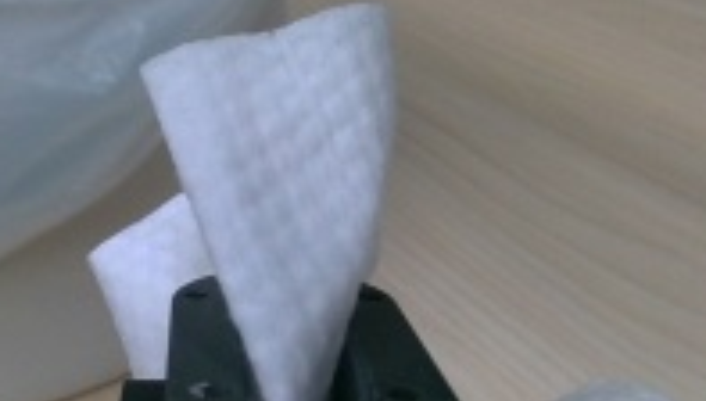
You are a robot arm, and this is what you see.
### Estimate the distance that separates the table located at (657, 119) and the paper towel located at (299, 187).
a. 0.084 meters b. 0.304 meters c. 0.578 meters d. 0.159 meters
b. 0.304 meters

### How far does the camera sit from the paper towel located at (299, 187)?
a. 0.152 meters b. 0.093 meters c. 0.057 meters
b. 0.093 meters

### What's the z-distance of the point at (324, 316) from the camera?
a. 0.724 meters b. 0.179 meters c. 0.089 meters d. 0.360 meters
c. 0.089 meters

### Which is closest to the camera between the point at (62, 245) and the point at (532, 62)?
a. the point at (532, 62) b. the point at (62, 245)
b. the point at (62, 245)

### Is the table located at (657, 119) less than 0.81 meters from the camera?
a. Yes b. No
a. Yes

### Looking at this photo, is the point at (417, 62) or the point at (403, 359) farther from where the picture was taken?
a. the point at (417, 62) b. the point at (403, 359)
a. the point at (417, 62)

